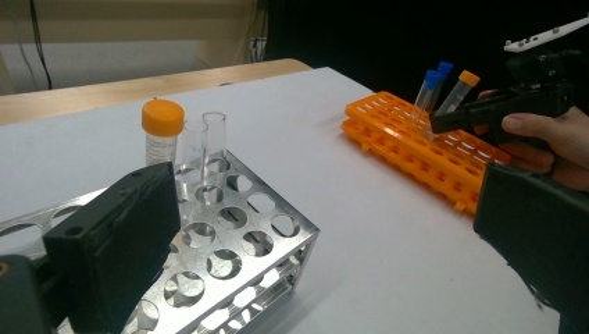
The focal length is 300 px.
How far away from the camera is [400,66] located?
3.768 ft

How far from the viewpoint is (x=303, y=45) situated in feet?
4.844

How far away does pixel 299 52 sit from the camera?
4.897ft

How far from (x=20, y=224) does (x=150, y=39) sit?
1.590m

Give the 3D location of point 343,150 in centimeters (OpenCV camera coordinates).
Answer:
(7.0, -2.1, 41.4)

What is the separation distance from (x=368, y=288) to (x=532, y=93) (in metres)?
0.275

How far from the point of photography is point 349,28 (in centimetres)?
130.2

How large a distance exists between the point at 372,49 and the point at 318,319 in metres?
1.214

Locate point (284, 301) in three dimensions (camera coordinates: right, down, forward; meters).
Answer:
(-0.007, 0.101, 0.226)

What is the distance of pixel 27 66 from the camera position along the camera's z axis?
3.946ft

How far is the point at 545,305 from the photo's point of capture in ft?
0.910

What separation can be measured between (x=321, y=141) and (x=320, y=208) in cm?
13.2

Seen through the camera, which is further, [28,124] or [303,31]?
[303,31]

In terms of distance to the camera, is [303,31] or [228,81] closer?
[228,81]

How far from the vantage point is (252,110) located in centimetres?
44.5

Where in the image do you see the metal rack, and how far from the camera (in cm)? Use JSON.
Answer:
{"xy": [238, 244], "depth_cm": 16.9}

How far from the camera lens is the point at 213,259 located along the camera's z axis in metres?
0.160

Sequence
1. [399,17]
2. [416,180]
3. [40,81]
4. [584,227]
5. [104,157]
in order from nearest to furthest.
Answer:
[584,227], [104,157], [416,180], [399,17], [40,81]
